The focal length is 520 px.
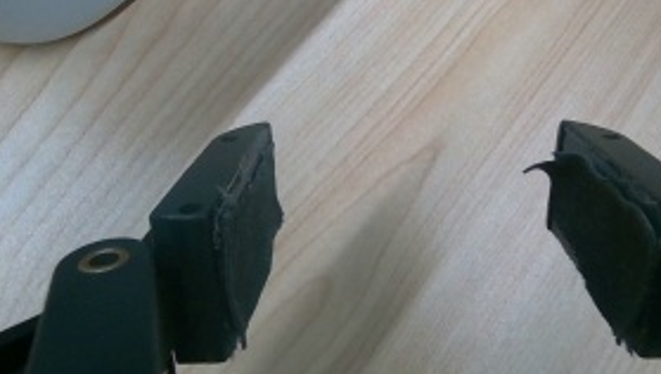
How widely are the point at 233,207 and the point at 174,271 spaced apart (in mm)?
12

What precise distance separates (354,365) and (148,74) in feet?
0.319

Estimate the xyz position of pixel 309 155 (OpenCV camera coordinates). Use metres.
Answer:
(-0.006, -0.009, 0.145)

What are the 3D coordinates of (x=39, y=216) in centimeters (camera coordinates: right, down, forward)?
(-7.3, 0.7, 13.8)

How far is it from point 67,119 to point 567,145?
0.126m

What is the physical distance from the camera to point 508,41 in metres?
0.157

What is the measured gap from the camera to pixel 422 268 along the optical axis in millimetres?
140

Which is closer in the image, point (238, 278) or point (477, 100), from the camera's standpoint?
point (238, 278)

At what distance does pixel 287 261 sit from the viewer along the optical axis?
13.9cm

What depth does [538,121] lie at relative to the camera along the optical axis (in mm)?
151

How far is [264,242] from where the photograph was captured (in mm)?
94

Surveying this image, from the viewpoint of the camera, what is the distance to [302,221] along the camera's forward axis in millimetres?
141

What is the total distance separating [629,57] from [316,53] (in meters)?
0.102

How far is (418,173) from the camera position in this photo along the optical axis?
146mm

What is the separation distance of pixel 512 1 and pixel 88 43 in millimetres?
128

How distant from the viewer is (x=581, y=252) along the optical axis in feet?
0.293

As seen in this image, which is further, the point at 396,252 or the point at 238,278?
the point at 396,252

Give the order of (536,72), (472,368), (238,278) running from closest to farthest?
(238,278)
(472,368)
(536,72)

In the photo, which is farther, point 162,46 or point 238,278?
point 162,46

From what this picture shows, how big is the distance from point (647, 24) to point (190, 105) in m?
0.149

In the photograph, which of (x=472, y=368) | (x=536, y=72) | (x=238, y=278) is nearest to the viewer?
(x=238, y=278)

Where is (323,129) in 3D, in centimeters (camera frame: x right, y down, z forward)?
(-0.2, -1.7, 14.7)

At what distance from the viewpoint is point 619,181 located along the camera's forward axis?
7.6 centimetres
